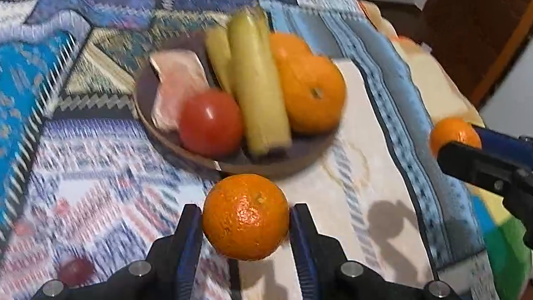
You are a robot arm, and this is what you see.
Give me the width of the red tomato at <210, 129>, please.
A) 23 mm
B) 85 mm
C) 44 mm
C
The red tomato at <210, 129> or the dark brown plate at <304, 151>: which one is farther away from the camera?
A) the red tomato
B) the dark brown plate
B
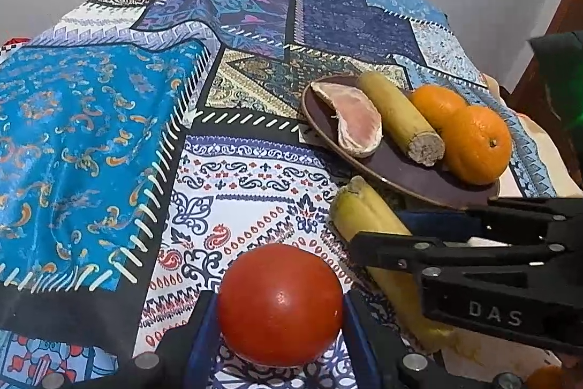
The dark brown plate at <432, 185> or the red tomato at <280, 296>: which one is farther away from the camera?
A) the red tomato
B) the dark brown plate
B
